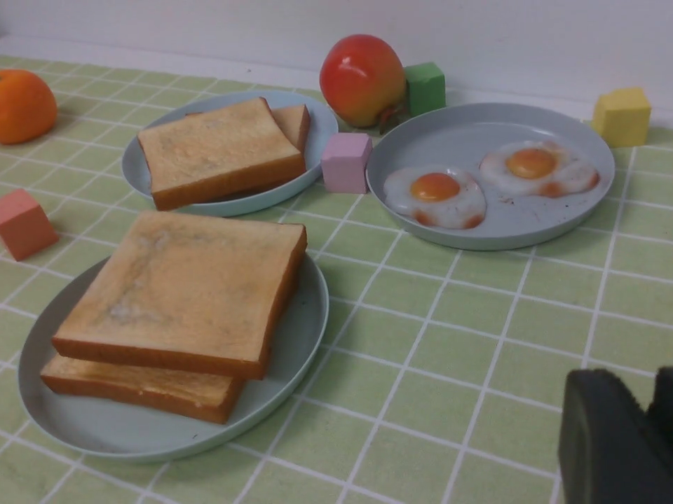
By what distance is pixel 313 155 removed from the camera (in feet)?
1.821

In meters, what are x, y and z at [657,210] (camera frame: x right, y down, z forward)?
(0.230, -0.030, 0.446)

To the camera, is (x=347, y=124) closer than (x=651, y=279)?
No

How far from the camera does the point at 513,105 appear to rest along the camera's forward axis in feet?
1.776

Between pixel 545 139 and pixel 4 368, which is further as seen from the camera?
pixel 545 139

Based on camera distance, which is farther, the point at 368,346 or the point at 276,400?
the point at 368,346

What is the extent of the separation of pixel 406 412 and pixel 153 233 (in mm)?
202

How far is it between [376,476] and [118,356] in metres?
0.157

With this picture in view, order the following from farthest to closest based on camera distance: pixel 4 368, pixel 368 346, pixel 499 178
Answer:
pixel 499 178 > pixel 4 368 > pixel 368 346

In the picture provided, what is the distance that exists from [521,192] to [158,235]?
263 mm

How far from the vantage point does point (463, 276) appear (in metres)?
0.421

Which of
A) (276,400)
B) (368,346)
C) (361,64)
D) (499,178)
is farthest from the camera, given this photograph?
(361,64)

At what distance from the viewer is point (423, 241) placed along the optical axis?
455 mm

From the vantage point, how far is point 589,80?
562 millimetres

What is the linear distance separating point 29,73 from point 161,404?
1.409 ft

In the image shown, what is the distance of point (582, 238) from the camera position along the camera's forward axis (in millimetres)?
435

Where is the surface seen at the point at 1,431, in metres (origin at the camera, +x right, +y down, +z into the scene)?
(-0.191, 0.103, 0.376)

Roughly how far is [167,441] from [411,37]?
1.446 feet

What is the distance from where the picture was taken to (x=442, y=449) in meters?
0.325

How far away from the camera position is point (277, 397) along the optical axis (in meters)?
0.342

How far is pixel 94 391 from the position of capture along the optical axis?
37.8 cm

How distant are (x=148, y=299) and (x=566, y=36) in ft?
1.356

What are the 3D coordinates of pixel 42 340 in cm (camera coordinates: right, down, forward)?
(-18.3, 5.6, 41.0)
